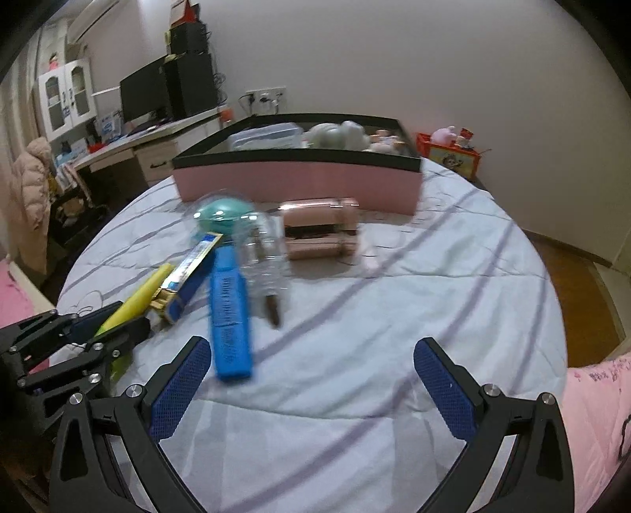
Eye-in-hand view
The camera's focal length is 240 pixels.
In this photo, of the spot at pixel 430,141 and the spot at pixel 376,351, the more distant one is the spot at pixel 430,141.
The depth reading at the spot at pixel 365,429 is 9.4 centimeters.
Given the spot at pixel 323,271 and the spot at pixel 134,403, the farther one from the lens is the spot at pixel 323,271.
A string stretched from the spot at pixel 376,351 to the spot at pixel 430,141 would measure 129.7 centimeters.
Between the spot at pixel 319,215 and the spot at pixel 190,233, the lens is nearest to the spot at pixel 319,215.
